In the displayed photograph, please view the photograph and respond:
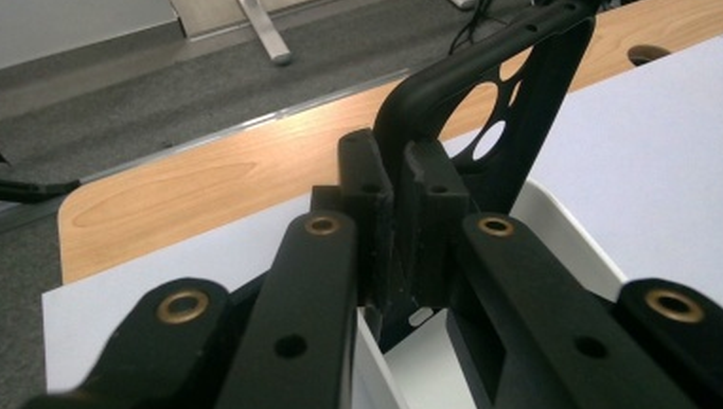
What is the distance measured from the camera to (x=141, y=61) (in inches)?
55.17

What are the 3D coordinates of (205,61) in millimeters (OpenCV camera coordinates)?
(-545, -499, 1412)

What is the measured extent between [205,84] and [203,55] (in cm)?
16.1

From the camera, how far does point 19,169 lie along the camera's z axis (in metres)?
1.124

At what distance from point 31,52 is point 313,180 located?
1568 millimetres

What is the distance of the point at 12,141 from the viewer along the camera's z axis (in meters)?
1.184

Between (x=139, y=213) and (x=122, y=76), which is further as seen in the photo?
(x=122, y=76)

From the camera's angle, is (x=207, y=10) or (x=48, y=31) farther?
(x=207, y=10)

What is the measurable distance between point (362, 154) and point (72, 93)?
1.562 m

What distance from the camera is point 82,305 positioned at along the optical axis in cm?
23.8

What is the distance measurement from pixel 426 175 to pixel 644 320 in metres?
0.048

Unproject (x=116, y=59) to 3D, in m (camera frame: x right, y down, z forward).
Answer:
(-0.855, -0.506, 1.401)

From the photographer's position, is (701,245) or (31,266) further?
(31,266)

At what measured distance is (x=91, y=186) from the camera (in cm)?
31.4

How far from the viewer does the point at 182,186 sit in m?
0.315

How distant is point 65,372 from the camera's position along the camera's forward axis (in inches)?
8.50

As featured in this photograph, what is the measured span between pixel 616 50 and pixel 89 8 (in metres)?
1.545

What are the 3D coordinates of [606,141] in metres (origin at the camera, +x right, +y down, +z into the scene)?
(0.191, -0.049, 0.319)

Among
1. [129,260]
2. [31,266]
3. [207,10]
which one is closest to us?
[129,260]

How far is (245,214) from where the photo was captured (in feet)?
0.986

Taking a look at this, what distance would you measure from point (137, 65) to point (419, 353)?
4.994 ft

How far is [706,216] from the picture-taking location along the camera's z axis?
0.280 m

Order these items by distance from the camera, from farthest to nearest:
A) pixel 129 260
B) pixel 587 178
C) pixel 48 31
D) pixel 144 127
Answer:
pixel 48 31, pixel 144 127, pixel 587 178, pixel 129 260
